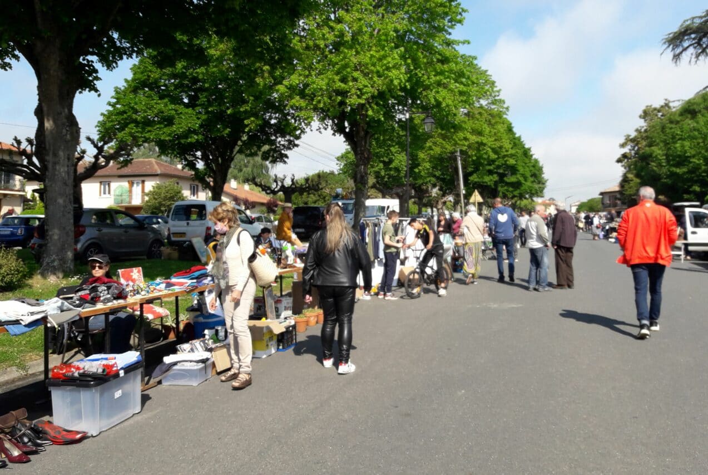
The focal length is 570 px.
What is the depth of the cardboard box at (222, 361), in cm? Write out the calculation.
Edge pixels: (219, 345), (223, 372)
True size ≈ 31.1 cm
Size in pixels = √((223 − 219)² + (372 − 345)²) = 27 px
Depth = focal length × true size / size in pixels = 570 × 31.1 / 27 = 656.6 cm
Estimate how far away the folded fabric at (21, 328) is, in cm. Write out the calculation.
Edge pixels: (6, 329), (42, 323)
True size ≈ 29.4 cm
Size in pixels = √((42 − 6)² + (329 − 323)²) = 36 px
Depth = focal length × true size / size in pixels = 570 × 29.4 / 36 = 465.5 cm
